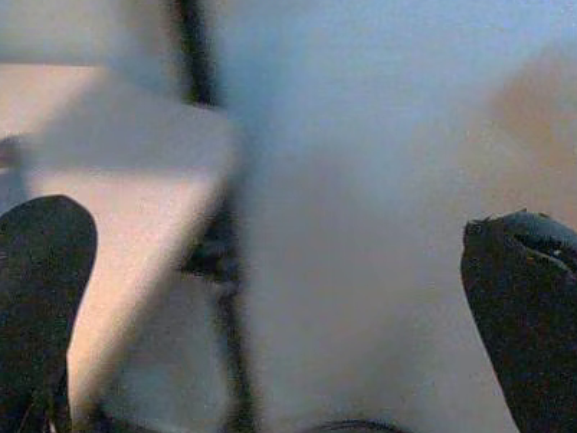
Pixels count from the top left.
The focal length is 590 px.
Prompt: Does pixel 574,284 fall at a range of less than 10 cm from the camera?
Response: yep

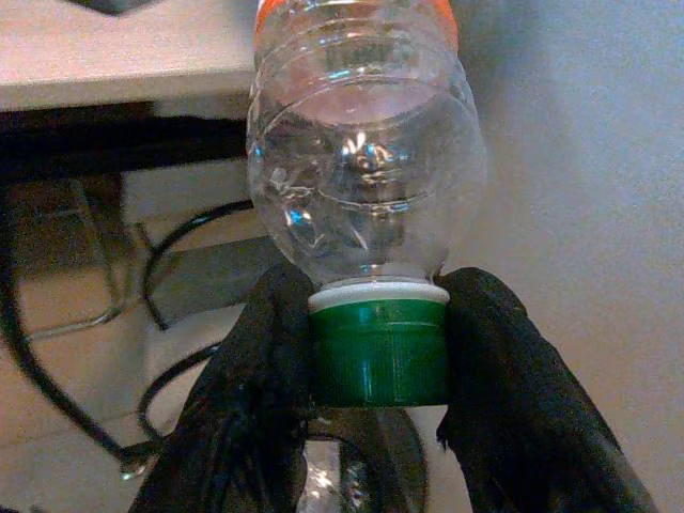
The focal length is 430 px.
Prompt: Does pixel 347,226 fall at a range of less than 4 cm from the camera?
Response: nope

